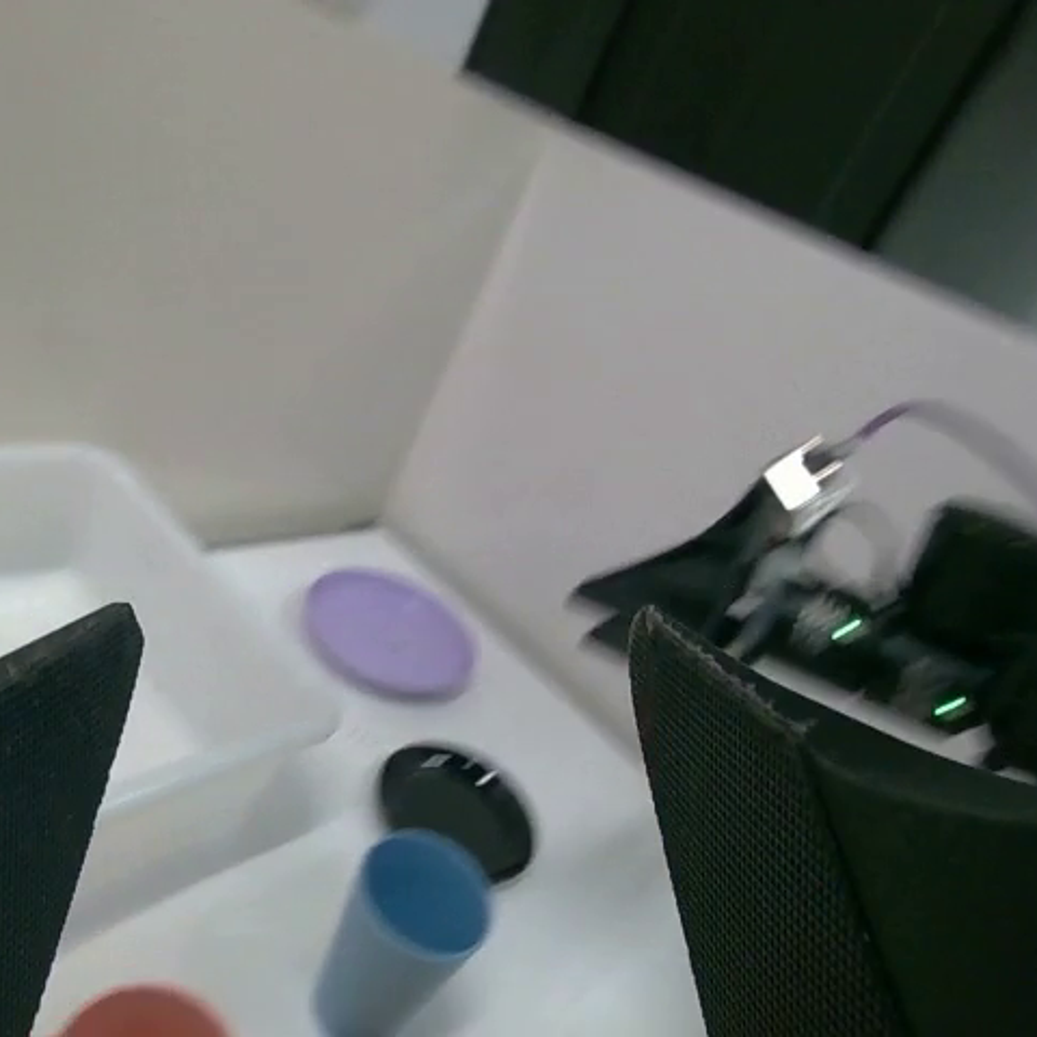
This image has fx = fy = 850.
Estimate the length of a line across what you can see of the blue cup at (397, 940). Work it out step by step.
Physical span ≈ 7.4 cm
Opposite edges: (342, 920), (462, 964)
Apparent span = √((462 - 342)² + (964 - 920)²) = 128 px
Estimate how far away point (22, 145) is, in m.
0.61
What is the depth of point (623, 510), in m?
0.95
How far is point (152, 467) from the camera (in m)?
0.87
